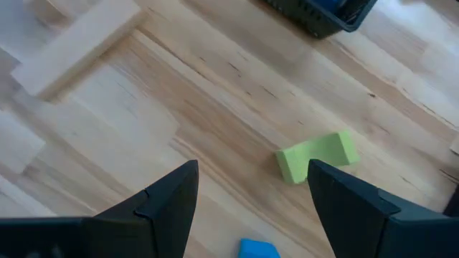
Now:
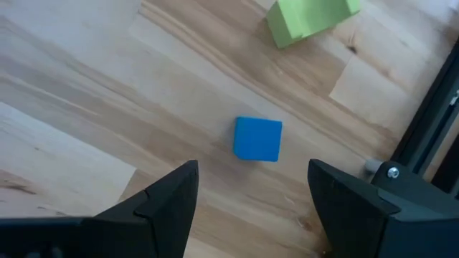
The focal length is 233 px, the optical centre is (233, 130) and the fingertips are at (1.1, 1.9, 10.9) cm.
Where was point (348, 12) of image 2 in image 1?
[347, 162]
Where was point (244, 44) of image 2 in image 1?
[252, 173]
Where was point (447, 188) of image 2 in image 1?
out of view
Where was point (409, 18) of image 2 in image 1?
[412, 160]
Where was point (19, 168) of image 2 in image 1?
out of view
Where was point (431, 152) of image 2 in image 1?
out of view
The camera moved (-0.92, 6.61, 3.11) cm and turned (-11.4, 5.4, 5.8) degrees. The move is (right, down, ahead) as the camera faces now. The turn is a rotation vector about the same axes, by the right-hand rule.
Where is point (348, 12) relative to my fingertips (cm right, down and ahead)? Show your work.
Match in image 1: (347, 162)
Lens distortion: small
Without the rotation = (347, 162) rotated by (11.4, -5.4, -5.8) degrees = (321, 105)
Shift in y = 105 - 12 = 93 px
Pixels from centre = 105 - 130 = -25 px
Depth = (focal length * move down - pixels from centre * move ahead) / shift = (233 * 6.61 - (-25) * 3.11) / 93 = (1540.13 - (-77.75)) / 93 = 1617.88 / 93 = 17.4 cm
Right of the camera ≈ 8.8 cm
Down from the camera ≈ -8.9 cm
Offset = (right, down, depth) - fingertips = (8.8, -8.9, 17.4) - (1.1, 1.9, 10.9) = (7.7, -10.8, 6.5) cm
Between the fingers? no
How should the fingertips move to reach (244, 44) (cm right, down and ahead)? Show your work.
Match in image 1: (252, 173)
Lens distortion: small
Without the rotation = (252, 173) rotated by (11.4, -5.4, -5.8) degrees = (232, 125)
Shift in y = 125 - 44 = 81 px
Pixels from centre = 125 - 130 = -5 px
Depth = (focal length * move down - pixels from centre * move ahead) / shift = (233 * 6.61 - (-5) * 3.11) / 81 = (1540.13 - (-15.55)) / 81 = 1555.68 / 81 = 19.2 cm
Right of the camera = (x - centre x) * depth / focal length = (244 - 233) * 19.2 / 233 = 0.9 cm
Down from the camera = (y - centre y) * depth / focal length = (44 - 130) * 19.2 / 233 = -7.1 cm
Offset = (right, down, depth) - fingertips = (0.9, -7.1, 19.2) - (1.1, 1.9, 10.9) = (-0.2, -9.0, 8.3) cm
Between the fingers? no
